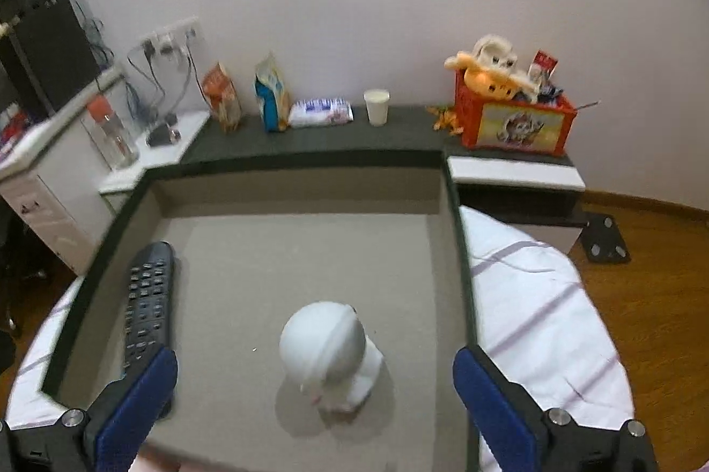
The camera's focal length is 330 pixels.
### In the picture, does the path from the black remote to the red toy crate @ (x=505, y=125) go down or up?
Up

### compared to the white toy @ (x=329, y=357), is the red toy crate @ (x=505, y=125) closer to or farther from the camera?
Farther

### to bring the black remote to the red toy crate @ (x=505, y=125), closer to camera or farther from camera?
Farther

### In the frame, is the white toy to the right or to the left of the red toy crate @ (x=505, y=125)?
Left

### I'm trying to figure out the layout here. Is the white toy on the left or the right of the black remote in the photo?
Right

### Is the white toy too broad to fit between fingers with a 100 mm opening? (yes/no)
No

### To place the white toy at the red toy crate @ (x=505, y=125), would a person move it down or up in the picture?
Up

